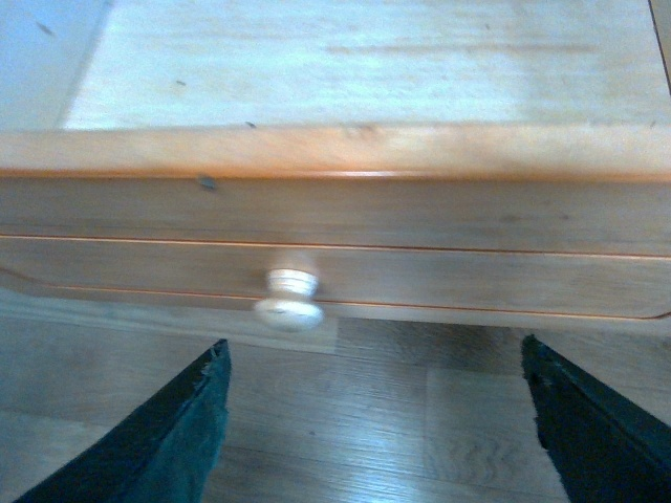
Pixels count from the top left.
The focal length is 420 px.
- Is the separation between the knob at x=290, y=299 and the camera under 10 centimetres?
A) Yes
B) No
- B
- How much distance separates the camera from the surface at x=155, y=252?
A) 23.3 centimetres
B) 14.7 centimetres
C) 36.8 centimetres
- B
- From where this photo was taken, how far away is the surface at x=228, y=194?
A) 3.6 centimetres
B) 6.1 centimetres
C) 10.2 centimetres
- C
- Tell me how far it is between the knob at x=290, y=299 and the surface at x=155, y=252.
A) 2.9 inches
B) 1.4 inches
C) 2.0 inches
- C
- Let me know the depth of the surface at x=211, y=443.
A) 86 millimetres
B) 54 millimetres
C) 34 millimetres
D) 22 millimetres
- A
